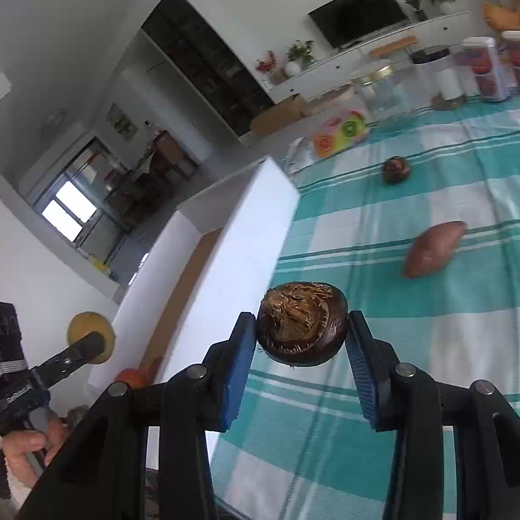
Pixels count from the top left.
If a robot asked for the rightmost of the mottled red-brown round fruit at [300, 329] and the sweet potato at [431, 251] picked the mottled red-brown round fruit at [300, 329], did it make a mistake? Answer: yes
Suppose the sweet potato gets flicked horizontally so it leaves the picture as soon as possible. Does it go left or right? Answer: right
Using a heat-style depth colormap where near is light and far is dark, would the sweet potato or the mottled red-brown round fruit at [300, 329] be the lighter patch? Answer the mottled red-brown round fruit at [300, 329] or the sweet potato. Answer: the mottled red-brown round fruit
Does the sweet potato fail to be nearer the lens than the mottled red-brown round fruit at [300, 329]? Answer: yes
